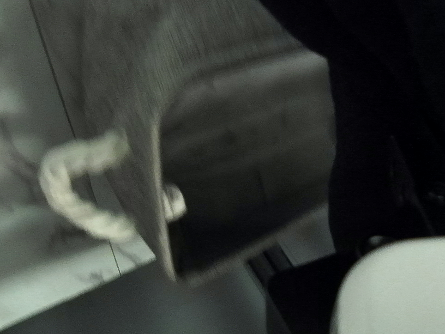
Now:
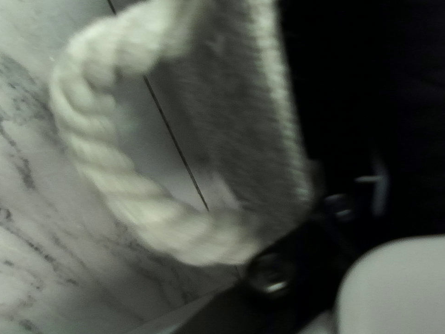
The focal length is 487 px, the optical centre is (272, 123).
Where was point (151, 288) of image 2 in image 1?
[22, 186]
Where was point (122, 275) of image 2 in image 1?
[3, 176]
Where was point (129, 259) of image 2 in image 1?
[12, 166]
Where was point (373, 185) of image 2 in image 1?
on the gripper
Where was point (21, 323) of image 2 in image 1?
out of view
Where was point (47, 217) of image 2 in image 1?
out of view
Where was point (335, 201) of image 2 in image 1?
on the gripper
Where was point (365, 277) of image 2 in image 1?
on the gripper
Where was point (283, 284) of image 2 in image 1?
on the gripper
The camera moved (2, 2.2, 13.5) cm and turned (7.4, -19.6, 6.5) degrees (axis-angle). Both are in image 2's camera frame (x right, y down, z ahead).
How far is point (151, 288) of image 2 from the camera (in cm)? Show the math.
Match in image 1: (22, 186)
Lens distortion: small
Without the rotation = (22, 186) rotated by (-7.4, 19.6, -6.5) degrees = (214, 259)
Parallax in x = 214 - 151 = 63 px
Pixels from centre = 214 - 272 = -58 px
Depth = (focal length * move right - pixels from centre * move ahead) / parallax = (487 * 2 - (-58) * 13.5) / 63 = (974 - (-783)) / 63 = 1757 / 63 = 27.9 cm
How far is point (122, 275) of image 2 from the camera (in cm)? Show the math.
Match in image 1: (3, 176)
Lens distortion: small
Without the rotation = (3, 176) rotated by (-7.4, 19.6, -6.5) degrees = (198, 250)
Parallax in x = 198 - 122 = 76 px
Pixels from centre = 198 - 272 = -74 px
Depth = (focal length * move right - pixels from centre * move ahead) / parallax = (487 * 2 - (-74) * 13.5) / 76 = (974 - (-999)) / 76 = 1973 / 76 = 26.0 cm
